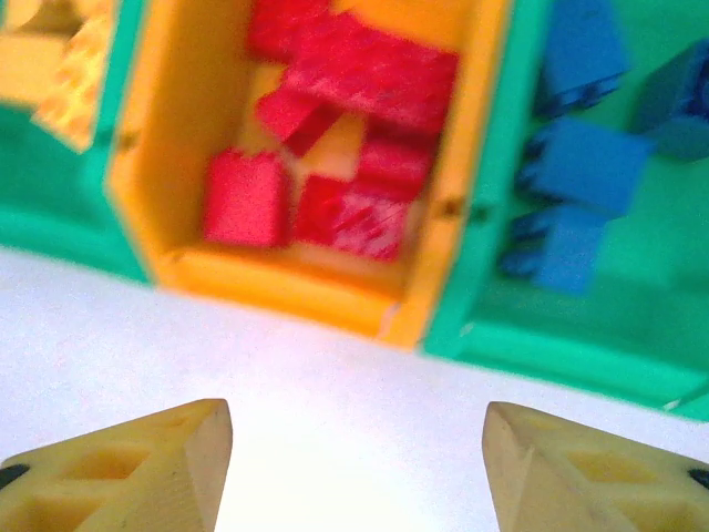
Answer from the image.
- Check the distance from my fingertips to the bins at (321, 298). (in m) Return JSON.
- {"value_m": 0.088}
